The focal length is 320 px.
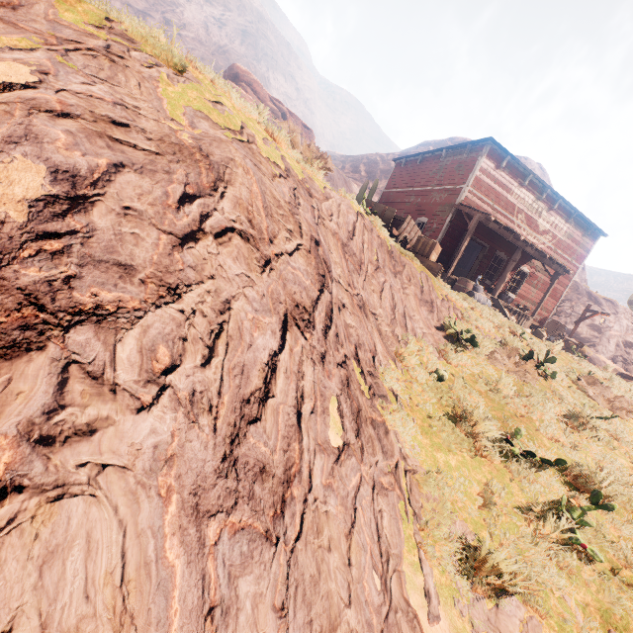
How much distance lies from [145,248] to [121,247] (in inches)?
5.2

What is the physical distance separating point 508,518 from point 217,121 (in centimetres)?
524

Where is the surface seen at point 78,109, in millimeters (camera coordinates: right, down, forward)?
(-1563, -1362, 2080)

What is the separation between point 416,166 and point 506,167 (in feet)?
17.7

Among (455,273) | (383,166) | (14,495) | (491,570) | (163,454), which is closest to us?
(14,495)

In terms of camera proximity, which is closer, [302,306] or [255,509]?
[255,509]

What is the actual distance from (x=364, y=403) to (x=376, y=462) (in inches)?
22.7

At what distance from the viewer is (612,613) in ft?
9.50

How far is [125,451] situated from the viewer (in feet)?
4.26

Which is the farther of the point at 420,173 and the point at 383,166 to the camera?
the point at 383,166

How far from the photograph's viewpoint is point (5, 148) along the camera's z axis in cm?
152

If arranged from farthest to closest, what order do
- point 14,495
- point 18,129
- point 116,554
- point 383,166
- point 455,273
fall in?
1. point 383,166
2. point 455,273
3. point 18,129
4. point 116,554
5. point 14,495

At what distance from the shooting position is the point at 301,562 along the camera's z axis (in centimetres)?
186

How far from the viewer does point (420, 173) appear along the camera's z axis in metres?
18.4

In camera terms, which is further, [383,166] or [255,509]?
[383,166]

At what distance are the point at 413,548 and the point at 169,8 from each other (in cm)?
9677

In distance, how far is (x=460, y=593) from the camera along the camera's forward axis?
2.57m

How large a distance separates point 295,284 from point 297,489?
5.32ft

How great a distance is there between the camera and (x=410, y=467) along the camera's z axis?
3.31 m

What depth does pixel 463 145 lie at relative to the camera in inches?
617

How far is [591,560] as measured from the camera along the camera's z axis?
331 centimetres

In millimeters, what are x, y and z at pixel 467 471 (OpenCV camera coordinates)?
(1765, 1811, 3703)

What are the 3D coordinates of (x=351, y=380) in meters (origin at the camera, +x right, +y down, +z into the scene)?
(0.37, 0.67, 3.32)
